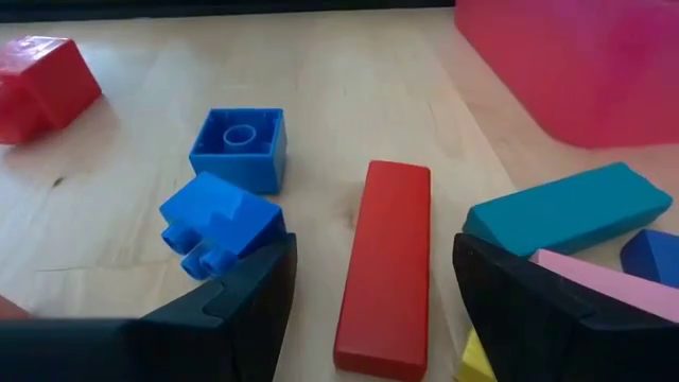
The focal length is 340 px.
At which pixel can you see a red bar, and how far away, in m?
(386, 263), 0.107 m

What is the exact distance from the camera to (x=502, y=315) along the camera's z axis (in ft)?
0.260

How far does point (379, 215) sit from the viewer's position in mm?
118

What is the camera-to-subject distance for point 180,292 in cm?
11.5

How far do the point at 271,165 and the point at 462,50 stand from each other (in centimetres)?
17.0

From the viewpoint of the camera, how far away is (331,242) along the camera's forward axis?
0.421 feet

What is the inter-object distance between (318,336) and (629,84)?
0.501ft

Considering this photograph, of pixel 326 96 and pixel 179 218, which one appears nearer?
pixel 179 218

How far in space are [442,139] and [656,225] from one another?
90 mm

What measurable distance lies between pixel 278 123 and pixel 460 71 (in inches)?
5.19

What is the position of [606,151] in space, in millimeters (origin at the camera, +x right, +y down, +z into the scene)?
(126, -21, 163)

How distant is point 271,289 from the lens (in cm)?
8.2

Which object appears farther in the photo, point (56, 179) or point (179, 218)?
point (56, 179)

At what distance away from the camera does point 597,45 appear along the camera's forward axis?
133mm

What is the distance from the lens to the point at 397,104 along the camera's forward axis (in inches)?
7.37

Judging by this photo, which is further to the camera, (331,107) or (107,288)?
(331,107)

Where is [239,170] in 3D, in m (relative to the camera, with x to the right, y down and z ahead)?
(-0.039, -0.009, 0.132)

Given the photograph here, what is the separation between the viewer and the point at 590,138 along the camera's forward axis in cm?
16.0
